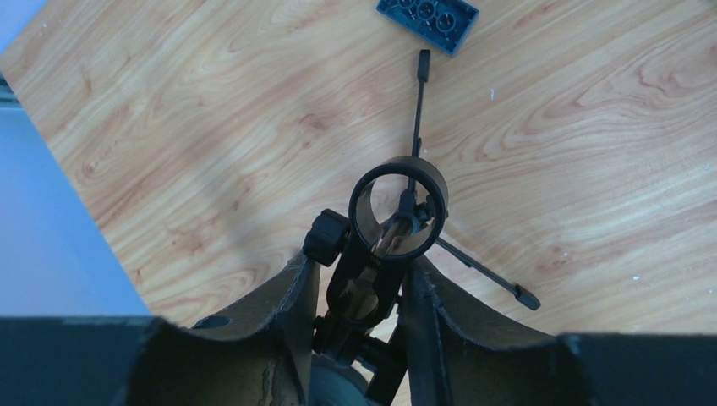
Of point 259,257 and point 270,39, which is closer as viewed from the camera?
point 270,39

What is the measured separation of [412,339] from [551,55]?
9.39 inches

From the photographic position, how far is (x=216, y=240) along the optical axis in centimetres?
36.9

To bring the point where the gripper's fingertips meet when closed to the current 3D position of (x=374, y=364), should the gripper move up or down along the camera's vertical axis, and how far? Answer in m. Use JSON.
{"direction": "down", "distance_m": 0.034}

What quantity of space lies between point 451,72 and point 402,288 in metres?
0.205

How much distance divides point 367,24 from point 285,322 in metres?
0.265

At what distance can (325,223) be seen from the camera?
0.391ft

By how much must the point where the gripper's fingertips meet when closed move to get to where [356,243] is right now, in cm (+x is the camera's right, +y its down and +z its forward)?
(-0.1, -0.6, -3.3)

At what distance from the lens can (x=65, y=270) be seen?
1.314 feet

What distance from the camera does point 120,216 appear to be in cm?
39.7

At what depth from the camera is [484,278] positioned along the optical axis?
303mm

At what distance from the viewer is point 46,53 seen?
14.60 inches

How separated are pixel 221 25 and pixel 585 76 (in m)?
0.292

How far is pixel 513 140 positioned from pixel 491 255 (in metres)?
0.092

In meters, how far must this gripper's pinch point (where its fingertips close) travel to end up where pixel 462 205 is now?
0.166

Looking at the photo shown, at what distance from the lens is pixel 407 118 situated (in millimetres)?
290

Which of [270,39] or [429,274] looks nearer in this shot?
[429,274]

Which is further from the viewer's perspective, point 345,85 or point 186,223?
point 186,223

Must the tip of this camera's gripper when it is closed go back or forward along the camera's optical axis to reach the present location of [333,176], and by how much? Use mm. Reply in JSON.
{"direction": "forward", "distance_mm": 169}

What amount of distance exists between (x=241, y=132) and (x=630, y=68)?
1.002 ft

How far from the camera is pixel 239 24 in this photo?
30.9 cm

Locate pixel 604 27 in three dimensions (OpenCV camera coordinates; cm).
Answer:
(16.0, -11.9, 24.1)

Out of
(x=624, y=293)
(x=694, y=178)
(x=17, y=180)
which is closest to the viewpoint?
(x=694, y=178)

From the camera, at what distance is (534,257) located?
28.8 cm

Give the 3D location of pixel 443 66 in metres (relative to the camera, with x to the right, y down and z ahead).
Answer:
(0.059, -0.105, 0.274)

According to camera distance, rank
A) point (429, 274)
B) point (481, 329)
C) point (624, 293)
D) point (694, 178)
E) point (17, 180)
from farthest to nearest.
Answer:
point (17, 180) → point (624, 293) → point (694, 178) → point (429, 274) → point (481, 329)

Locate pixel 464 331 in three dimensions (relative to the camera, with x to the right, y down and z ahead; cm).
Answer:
(1.8, 2.2, 6.5)
